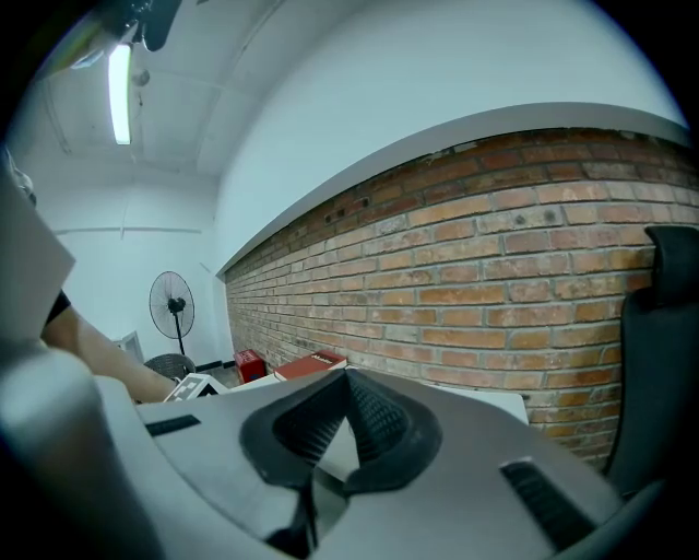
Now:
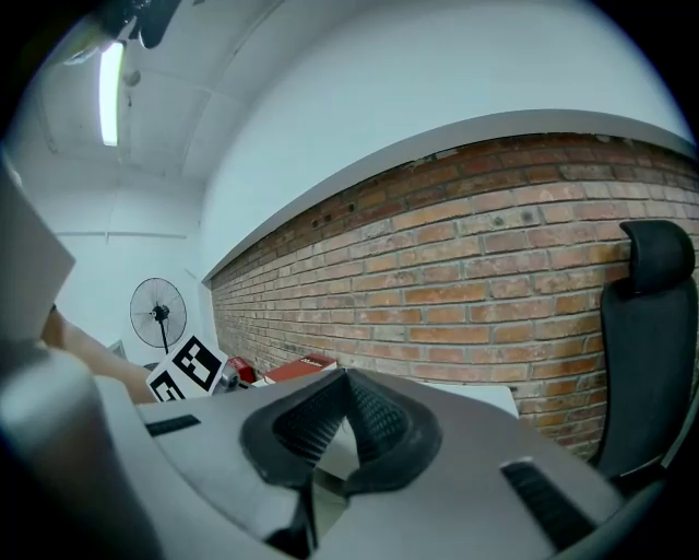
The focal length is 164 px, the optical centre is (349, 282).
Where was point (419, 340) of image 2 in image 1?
[433, 342]
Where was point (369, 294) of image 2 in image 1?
[382, 292]
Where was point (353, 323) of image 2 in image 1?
[365, 321]
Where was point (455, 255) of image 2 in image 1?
[474, 254]
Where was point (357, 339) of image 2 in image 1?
[368, 338]
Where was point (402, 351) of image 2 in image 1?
[414, 352]
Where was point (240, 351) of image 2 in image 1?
[252, 344]
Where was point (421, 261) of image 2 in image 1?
[437, 260]
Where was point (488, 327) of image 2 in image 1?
[505, 332]
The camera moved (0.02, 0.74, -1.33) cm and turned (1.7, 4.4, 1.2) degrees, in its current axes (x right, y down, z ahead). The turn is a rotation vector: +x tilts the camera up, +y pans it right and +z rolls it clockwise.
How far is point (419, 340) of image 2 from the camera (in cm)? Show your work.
Same point in image 1: (433, 342)
Lens distortion: too large to triangulate
Depth by eye ≈ 45.4 cm
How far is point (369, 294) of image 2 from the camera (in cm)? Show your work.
Same point in image 1: (382, 292)
Lens distortion: small
Corrected for the turn = (382, 292) rotated by (-1.7, -4.4, -1.2) degrees = (369, 296)
Shift in y = 296 - 294 = 2 px, too small to triangulate
Depth by eye ≈ 54.9 cm
